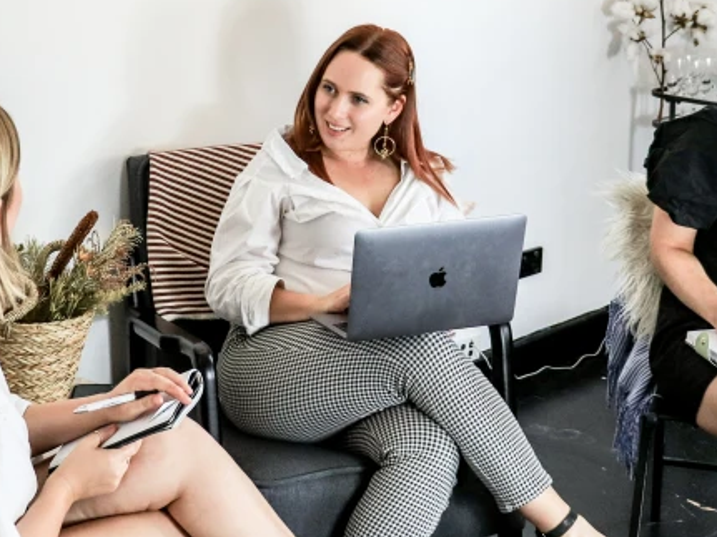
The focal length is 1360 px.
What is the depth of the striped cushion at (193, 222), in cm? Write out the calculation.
Edges: (204, 146), (196, 319)
True size: about 34.7 cm
Apparent size = sqrt((204 - 196)^2 + (319 - 146)^2) = 173 px
Depth = focal length * true size / apparent size = 1360 * 34.7 / 173 = 272.8 cm
